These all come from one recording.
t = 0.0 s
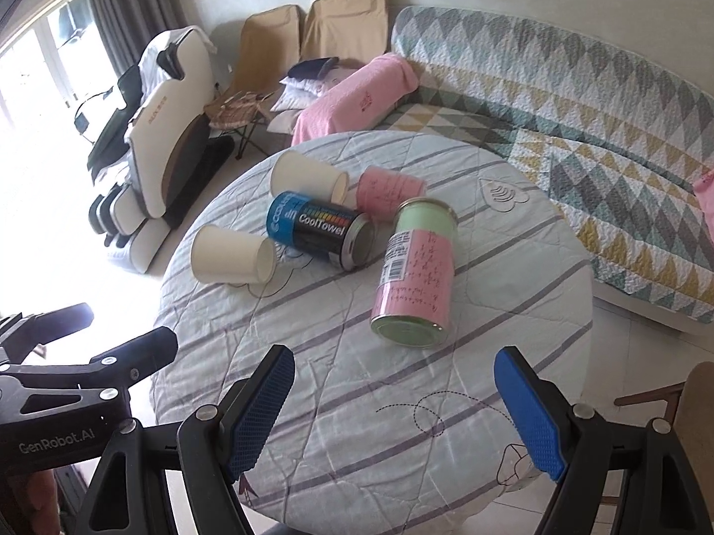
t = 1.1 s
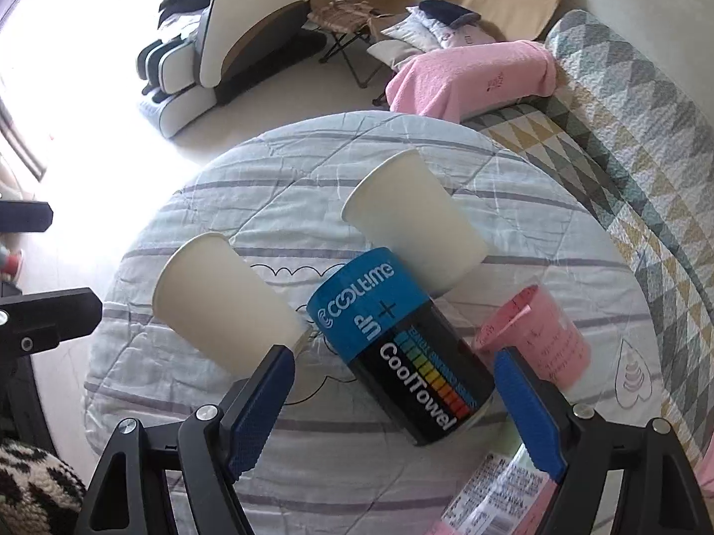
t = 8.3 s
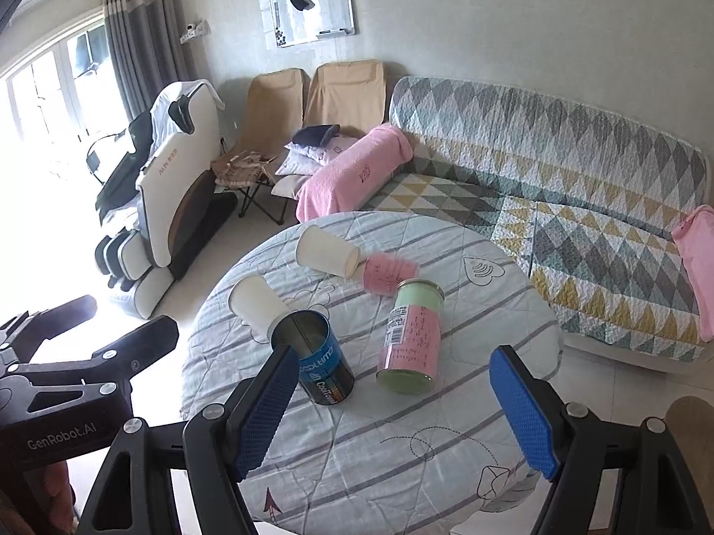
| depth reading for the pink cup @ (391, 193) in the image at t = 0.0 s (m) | 0.327 |
